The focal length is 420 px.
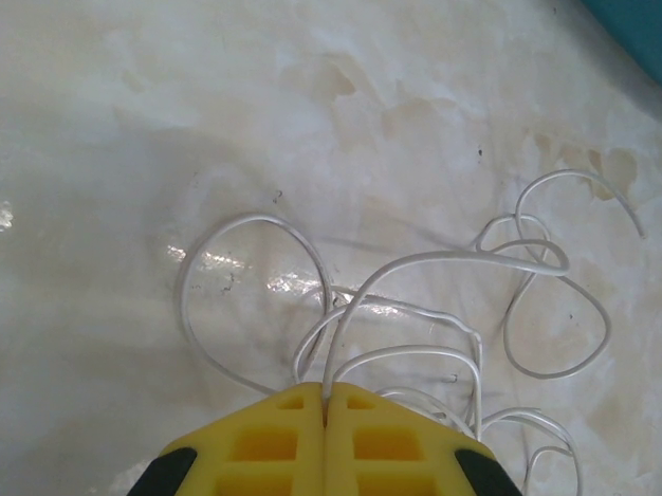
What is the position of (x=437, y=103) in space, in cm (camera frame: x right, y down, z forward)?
(3.7, -5.0, 14.4)

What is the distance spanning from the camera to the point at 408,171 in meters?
0.139

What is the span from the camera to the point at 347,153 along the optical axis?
0.128 m

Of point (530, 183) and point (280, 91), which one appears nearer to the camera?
point (280, 91)

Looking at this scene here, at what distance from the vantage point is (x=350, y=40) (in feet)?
0.419

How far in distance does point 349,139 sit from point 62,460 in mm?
113

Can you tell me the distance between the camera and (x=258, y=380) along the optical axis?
0.384 ft

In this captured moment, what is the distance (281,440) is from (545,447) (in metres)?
0.156

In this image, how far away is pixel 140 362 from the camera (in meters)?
0.102

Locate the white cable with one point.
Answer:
(456, 253)

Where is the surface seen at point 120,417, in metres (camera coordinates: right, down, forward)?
(-0.052, 0.042, 0.100)

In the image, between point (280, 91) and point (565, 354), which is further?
point (565, 354)

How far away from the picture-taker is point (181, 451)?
0.203 feet

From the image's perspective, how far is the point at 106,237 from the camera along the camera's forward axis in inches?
3.85

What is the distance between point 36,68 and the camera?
90 mm

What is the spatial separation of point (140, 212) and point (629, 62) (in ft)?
0.738

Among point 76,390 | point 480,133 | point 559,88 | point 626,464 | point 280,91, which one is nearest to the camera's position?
point 76,390

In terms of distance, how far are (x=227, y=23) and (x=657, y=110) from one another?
21.6cm
